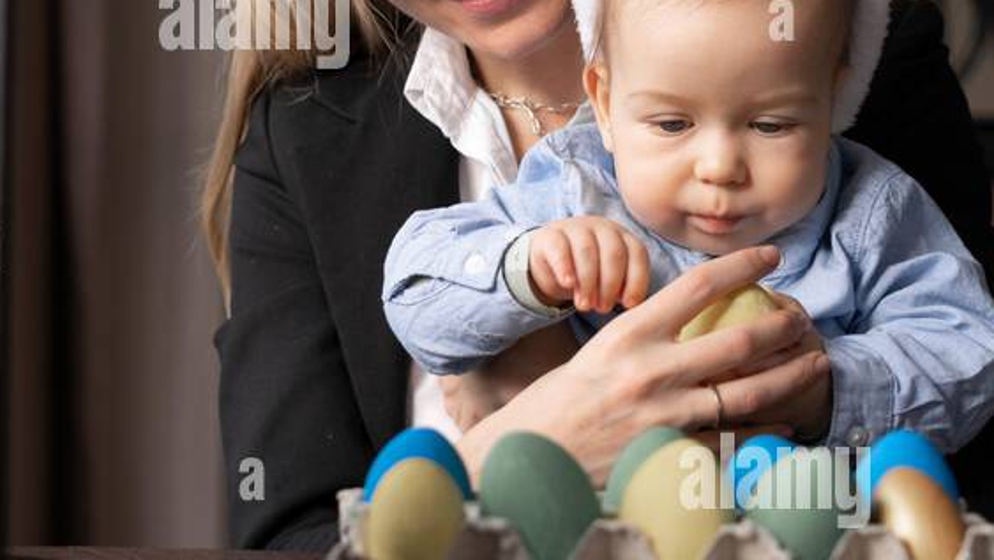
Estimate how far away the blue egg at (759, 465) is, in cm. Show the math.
Opposite edges: (788, 438), (733, 507)
Actual size: about 3.5 cm
Apparent size = sqrt((788 - 733)^2 + (507 - 438)^2) = 88 px
Focal length: about 2260 px
Distance from the camera = focal length * actual size / apparent size = 2260 * 3.5 / 88 = 89.9 cm
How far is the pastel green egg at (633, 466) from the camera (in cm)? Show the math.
Opposite edges: (678, 430), (606, 510)
Actual size: about 4.3 cm
Apparent size = sqrt((678 - 606)^2 + (510 - 430)^2) = 108 px
Distance from the camera = focal length * actual size / apparent size = 2260 * 4.3 / 108 = 90.0 cm
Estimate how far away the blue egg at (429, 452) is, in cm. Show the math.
Opposite edges: (363, 483), (471, 483)
Actual size: about 4.2 cm
Apparent size = 471 - 363 = 108 px
Distance from the camera = focal length * actual size / apparent size = 2260 * 4.2 / 108 = 87.9 cm
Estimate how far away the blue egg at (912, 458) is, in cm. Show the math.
Opposite edges: (856, 477), (955, 477)
Actual size: about 3.8 cm
Apparent size = 955 - 856 = 99 px
Distance from the camera = focal length * actual size / apparent size = 2260 * 3.8 / 99 = 86.7 cm
